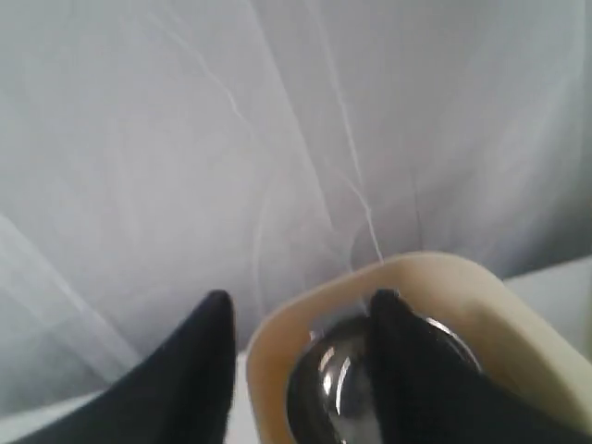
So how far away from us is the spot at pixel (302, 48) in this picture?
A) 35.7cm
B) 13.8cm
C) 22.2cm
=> A
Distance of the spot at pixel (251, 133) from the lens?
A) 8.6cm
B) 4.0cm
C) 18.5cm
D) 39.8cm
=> D
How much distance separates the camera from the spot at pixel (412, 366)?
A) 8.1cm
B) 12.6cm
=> A
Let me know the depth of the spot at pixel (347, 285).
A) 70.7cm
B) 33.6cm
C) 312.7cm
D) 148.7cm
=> B
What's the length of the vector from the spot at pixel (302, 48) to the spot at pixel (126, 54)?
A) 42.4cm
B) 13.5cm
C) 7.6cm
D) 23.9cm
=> B
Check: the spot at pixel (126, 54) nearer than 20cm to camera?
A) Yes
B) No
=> B
